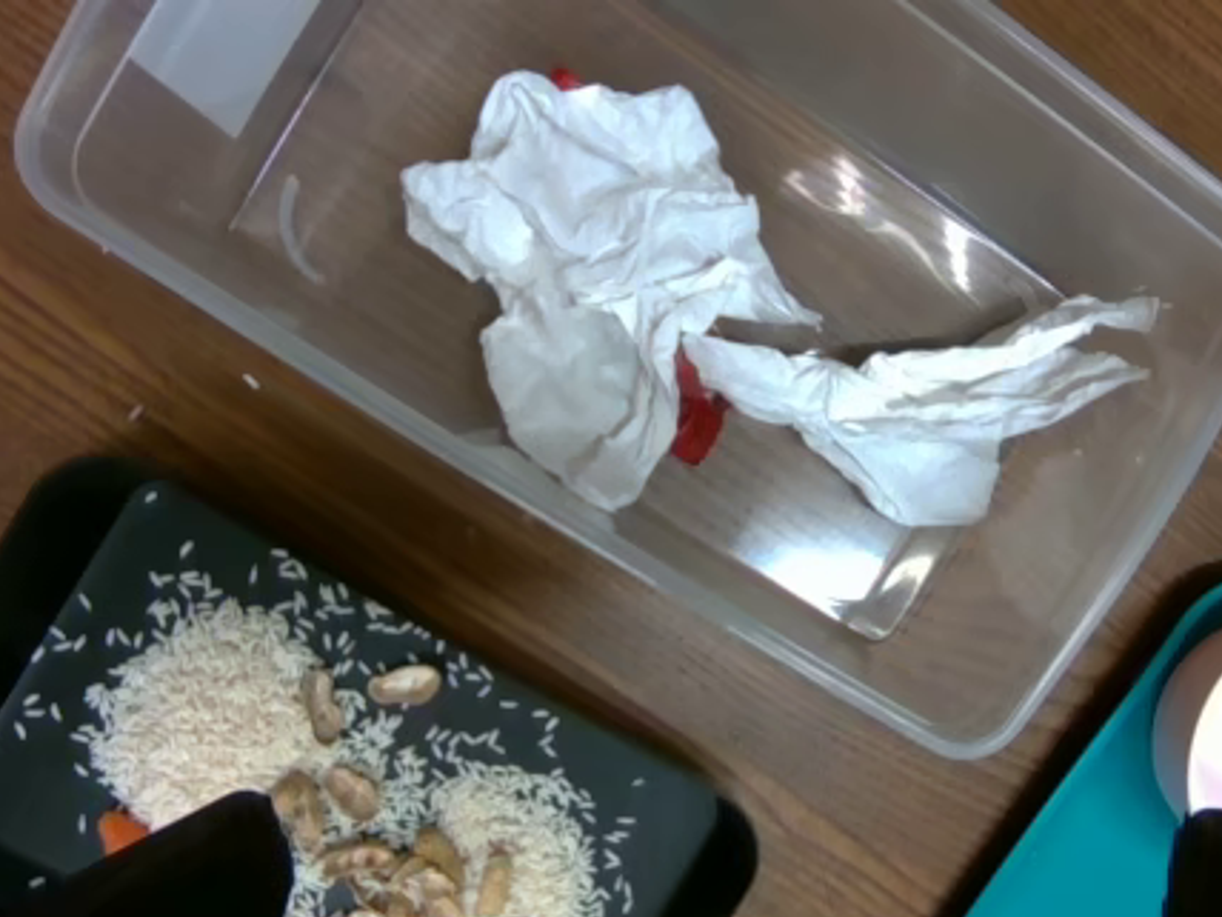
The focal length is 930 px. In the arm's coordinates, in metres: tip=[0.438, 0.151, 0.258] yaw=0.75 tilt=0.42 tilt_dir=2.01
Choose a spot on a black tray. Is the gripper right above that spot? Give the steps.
Black tray: pixel (1, 838)
Where the gripper would land: (640, 577)
Offset right in the picture ≈ -0.228 m
Offset up in the picture ≈ -0.097 m
Picture right, in the arm's axes = (cos(yaw), sin(yaw)) = (cos(0.75), sin(0.75)) = (0.732, 0.682)
Picture up, in the arm's axes = (-sin(yaw), cos(yaw)) = (-0.682, 0.732)
Move = offset right · picture right + offset up · picture up = -0.228 · (0.732, 0.682) + (-0.097) · (-0.682, 0.732) = (-0.101, -0.227) m
Goal = tip + move = (0.438, 0.151) + (-0.101, -0.227) = (0.337, -0.076) m
Length of the move = √((-0.101)² + (-0.227)²) = 0.248 m
Lined up (within 0.02 m)? 0.248 ≥ 0.02, so no
